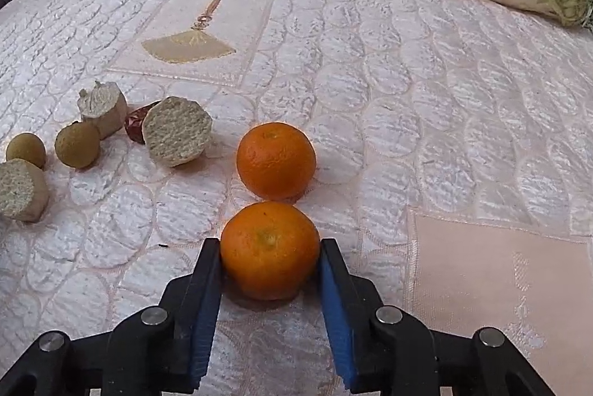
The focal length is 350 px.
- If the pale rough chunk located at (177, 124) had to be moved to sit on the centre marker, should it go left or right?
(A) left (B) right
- (B)
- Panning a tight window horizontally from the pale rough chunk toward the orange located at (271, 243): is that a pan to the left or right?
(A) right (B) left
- (A)
